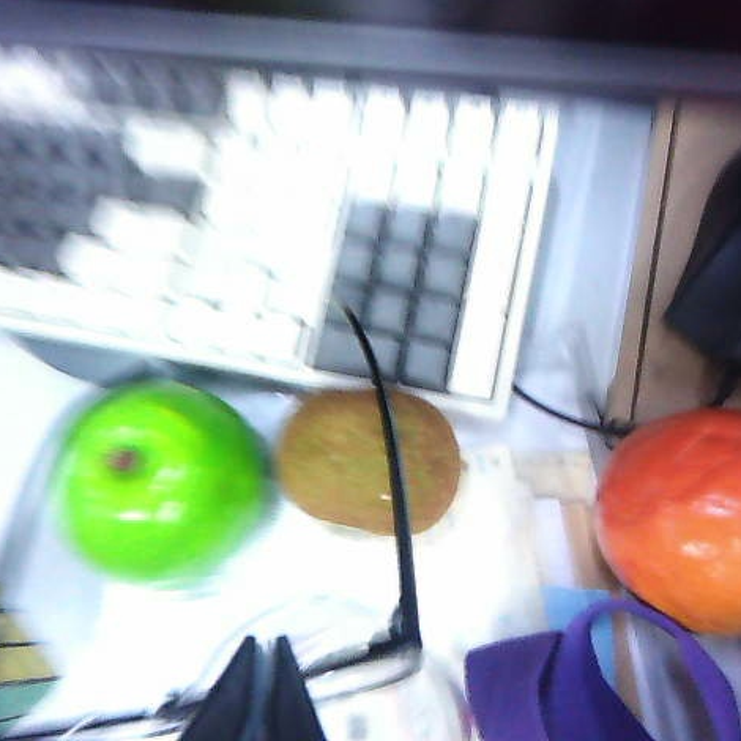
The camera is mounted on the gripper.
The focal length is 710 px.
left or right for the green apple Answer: Left
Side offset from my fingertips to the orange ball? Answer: Right by 123 millimetres
